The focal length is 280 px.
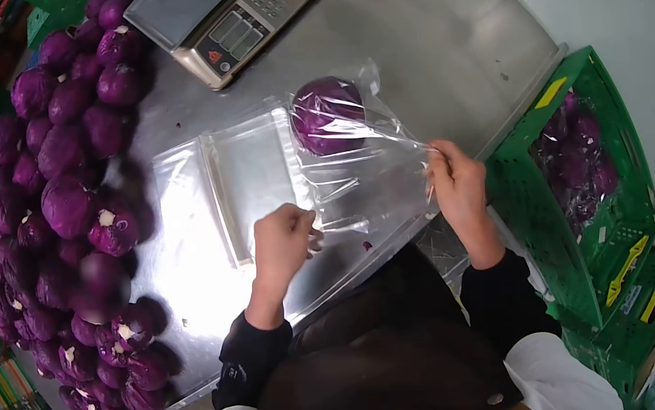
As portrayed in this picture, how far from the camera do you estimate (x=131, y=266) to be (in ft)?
1.90

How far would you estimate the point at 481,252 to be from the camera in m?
0.31

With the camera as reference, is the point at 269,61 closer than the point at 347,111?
No

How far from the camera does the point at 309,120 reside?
39.1 cm

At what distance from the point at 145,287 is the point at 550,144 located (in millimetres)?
1081

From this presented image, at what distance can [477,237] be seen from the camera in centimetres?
31.1

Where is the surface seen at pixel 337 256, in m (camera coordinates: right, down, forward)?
(0.019, 0.098, 0.523)

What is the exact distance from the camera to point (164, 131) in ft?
1.77

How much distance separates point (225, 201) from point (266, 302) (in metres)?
0.26

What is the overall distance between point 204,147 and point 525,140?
1.963 feet

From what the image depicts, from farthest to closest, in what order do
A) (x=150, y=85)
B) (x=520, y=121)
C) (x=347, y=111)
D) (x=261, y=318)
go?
1. (x=150, y=85)
2. (x=520, y=121)
3. (x=347, y=111)
4. (x=261, y=318)

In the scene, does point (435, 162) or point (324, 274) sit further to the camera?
point (324, 274)

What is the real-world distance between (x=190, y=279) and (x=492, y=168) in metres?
0.73

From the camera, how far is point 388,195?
0.57m

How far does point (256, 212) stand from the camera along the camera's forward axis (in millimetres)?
519

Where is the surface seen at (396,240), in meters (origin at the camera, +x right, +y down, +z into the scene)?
(0.128, 0.066, 0.502)

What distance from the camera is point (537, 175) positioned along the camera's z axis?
1.309 ft

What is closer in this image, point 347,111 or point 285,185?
point 347,111

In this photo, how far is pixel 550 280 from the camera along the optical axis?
639 mm

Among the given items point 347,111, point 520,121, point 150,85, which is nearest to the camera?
point 347,111

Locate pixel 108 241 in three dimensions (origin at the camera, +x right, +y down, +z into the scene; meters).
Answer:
(-0.460, 0.085, 0.451)

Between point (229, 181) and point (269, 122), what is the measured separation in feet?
0.45

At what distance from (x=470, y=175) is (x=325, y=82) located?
24.2 centimetres
